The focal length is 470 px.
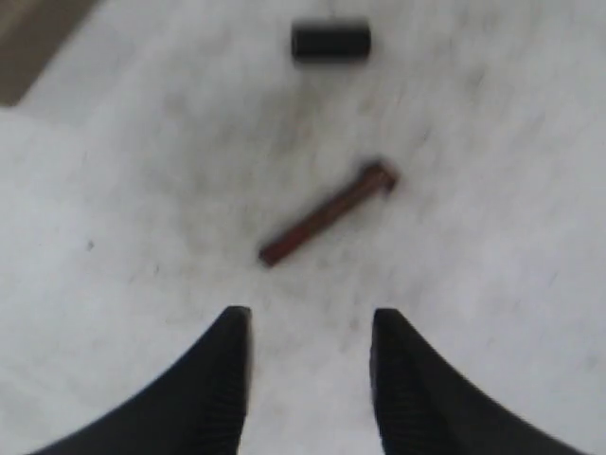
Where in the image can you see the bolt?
[327, 213]

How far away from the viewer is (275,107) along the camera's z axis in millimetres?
239

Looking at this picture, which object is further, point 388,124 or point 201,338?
point 388,124

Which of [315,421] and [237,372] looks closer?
[237,372]

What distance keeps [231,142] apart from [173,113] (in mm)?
30

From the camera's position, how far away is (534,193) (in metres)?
0.270

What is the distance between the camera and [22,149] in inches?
8.14

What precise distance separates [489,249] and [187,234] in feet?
0.528

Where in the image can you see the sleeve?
[330,43]

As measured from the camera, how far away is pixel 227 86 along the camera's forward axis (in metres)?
0.234

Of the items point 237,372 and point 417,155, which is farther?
point 417,155

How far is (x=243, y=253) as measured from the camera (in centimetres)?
22.6

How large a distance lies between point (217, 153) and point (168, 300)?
73 millimetres

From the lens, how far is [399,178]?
0.251 meters

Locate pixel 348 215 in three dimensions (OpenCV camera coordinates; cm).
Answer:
(2.3, 0.4, 24.1)

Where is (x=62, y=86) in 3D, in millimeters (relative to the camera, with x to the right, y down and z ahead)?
(-109, -54, 214)

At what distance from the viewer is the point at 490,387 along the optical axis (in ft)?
0.810

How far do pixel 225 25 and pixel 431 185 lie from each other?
137mm

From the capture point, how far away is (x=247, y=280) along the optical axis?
0.225 m
